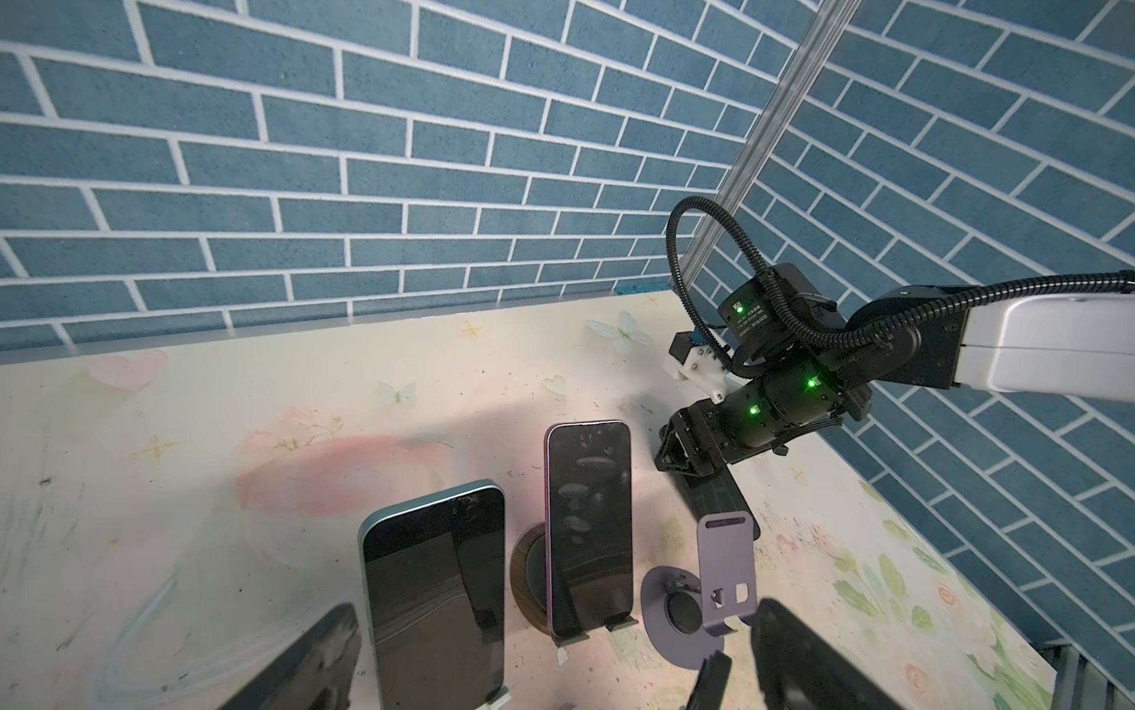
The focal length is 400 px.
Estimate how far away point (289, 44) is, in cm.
30.9
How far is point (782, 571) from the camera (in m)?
0.441
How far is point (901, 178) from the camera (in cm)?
53.7
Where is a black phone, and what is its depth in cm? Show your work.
Location: (589, 551)
Endpoints: (586, 422), (590, 629)
Apparent size = sqrt((590 - 586)^2 + (629 - 422)^2) = 207 px
True size: about 14.5 cm
Distance = focal length * true size / apparent size = 400 * 14.5 / 207 = 28.0 cm
